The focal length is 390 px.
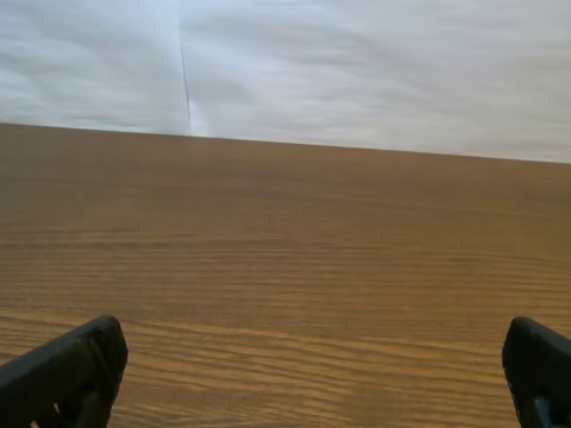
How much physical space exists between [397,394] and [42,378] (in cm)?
24.9

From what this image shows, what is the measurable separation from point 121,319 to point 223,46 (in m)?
0.412

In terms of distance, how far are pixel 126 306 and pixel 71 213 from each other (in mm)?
179

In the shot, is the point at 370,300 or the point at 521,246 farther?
the point at 521,246

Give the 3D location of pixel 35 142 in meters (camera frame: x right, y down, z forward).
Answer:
(-0.382, -0.110, 0.625)

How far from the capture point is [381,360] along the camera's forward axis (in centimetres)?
29.2

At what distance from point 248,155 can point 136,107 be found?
20.4 centimetres

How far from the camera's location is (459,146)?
24.12 inches

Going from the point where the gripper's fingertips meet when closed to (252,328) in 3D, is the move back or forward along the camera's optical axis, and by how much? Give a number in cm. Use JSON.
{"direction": "forward", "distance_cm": 22.1}

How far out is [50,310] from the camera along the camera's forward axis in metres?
0.334

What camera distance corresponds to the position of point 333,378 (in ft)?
0.915

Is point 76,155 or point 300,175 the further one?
point 76,155

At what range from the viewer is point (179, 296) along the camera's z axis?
1.148ft

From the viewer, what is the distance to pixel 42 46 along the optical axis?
0.606m

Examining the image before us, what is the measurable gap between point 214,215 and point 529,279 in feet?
1.129

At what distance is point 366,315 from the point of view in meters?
0.331

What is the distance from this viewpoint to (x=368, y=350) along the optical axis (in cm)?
30.0

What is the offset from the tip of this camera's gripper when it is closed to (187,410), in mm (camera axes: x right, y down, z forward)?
(-71, 96, 156)

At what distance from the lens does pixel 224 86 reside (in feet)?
1.984

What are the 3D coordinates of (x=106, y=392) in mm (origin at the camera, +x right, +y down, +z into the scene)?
(-42, 42, 94)

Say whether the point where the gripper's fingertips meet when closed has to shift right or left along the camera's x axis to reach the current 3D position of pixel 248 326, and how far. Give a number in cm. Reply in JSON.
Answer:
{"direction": "left", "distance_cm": 3.8}

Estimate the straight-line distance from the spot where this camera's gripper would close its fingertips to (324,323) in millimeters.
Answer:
233

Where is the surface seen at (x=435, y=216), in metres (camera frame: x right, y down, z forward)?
(0.185, 0.004, 0.465)

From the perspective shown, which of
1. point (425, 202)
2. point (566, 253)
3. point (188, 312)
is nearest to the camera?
point (188, 312)

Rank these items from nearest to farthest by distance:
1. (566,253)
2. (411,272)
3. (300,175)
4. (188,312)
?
(188,312)
(411,272)
(566,253)
(300,175)

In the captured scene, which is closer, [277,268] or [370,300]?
[370,300]

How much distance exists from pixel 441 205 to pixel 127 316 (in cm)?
38.1
